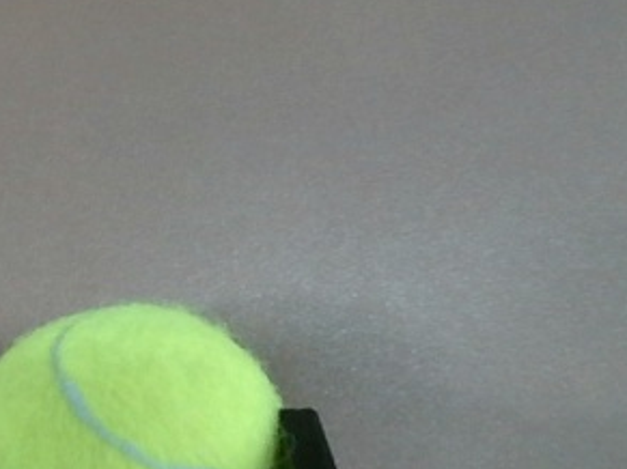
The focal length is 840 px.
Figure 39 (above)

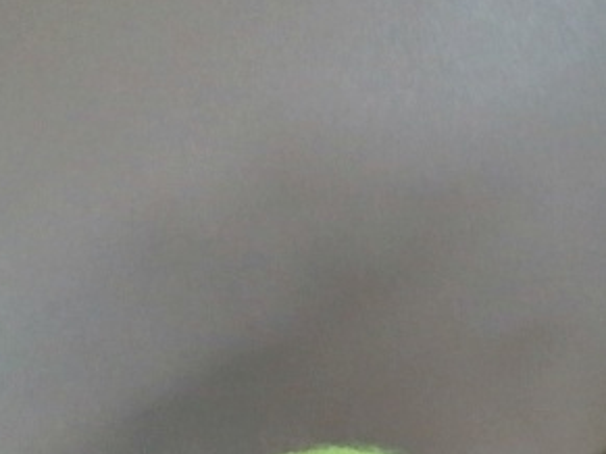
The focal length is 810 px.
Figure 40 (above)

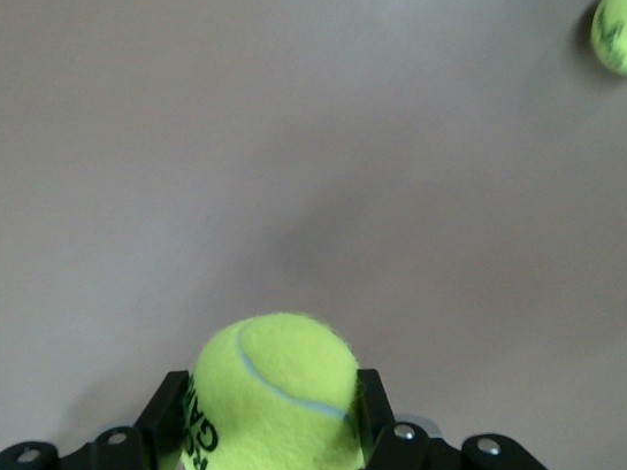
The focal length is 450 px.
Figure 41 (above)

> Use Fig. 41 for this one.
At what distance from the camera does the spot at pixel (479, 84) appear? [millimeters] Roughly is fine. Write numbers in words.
Three hundred seventy-one millimetres.
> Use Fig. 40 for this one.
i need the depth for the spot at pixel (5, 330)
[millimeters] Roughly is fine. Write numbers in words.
Three hundred sixty-four millimetres.
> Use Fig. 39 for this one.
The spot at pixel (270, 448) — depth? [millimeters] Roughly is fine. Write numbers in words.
One hundred forty-nine millimetres.
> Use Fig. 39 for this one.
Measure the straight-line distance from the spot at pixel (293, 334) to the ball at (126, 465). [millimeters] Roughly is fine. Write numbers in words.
Sixty-eight millimetres.
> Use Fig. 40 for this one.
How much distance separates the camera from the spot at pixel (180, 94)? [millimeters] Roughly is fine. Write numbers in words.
Three hundred thirty-nine millimetres.
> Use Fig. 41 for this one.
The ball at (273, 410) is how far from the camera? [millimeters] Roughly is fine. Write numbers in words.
One hundred thirty-three millimetres.
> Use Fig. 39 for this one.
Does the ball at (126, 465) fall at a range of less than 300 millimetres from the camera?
Yes.
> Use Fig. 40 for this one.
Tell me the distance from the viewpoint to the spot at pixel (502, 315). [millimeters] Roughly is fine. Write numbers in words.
Three hundred thirty-two millimetres.
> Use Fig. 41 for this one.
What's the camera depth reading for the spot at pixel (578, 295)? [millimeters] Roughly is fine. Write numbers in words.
Four hundred thirty millimetres.
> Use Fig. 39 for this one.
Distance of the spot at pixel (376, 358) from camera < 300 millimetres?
Yes.
